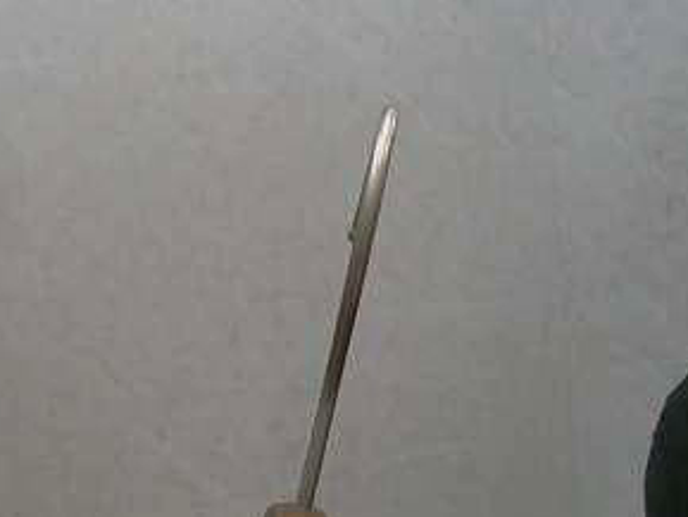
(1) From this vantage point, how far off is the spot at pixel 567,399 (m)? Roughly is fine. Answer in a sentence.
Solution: From the viewpoint of this photo, the spot at pixel 567,399 is 1.5 meters away.
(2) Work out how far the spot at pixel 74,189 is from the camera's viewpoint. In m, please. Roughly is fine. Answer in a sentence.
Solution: The range from the camera to the spot at pixel 74,189 is 1.4 meters.
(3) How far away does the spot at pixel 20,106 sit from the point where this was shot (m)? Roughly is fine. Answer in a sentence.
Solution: From the viewpoint of this photo, the spot at pixel 20,106 is 1.5 meters away.
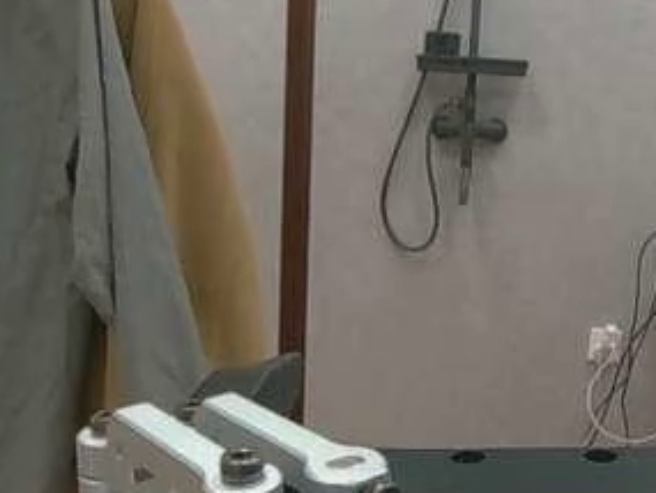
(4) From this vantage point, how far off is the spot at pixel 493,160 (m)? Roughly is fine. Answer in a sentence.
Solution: From the viewpoint of this photo, the spot at pixel 493,160 is 2.3 meters away.
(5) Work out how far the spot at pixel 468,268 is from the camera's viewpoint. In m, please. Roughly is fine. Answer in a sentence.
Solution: The range from the camera to the spot at pixel 468,268 is 2.4 meters.
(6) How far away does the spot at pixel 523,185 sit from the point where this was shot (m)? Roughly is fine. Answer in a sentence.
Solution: From the viewpoint of this photo, the spot at pixel 523,185 is 2.3 meters away.
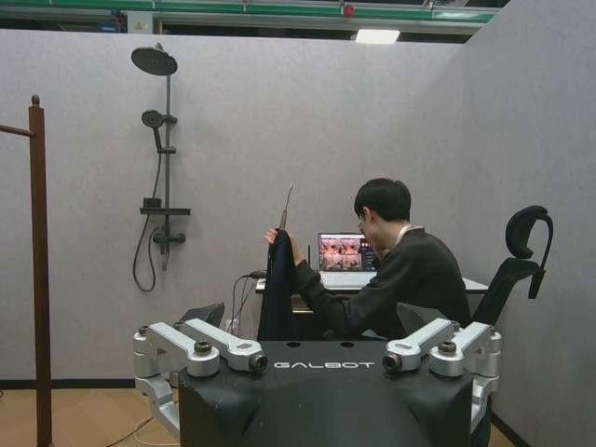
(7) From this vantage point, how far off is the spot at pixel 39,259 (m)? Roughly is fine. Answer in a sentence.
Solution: From the viewpoint of this photo, the spot at pixel 39,259 is 1.4 meters away.
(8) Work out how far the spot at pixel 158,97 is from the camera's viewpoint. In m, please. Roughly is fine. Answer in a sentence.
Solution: The range from the camera to the spot at pixel 158,97 is 2.2 meters.
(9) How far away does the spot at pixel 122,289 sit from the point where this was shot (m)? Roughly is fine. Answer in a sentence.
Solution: From the viewpoint of this photo, the spot at pixel 122,289 is 2.3 meters away.
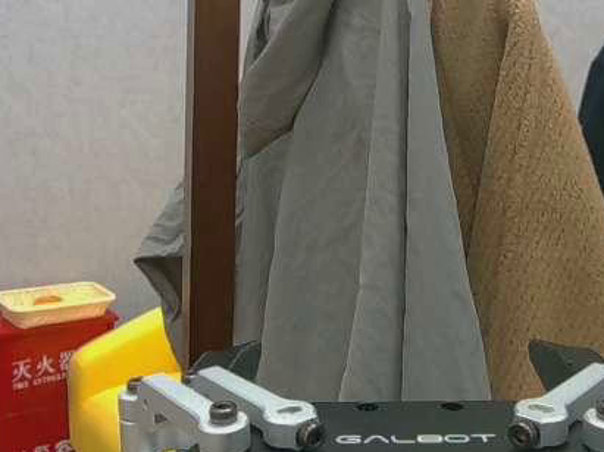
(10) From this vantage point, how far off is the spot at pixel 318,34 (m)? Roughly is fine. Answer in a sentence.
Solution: From the viewpoint of this photo, the spot at pixel 318,34 is 0.4 meters away.
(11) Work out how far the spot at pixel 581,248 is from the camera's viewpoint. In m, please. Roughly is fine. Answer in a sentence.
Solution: The range from the camera to the spot at pixel 581,248 is 0.3 meters.
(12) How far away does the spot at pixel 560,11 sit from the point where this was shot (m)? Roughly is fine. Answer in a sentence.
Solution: From the viewpoint of this photo, the spot at pixel 560,11 is 1.8 meters away.
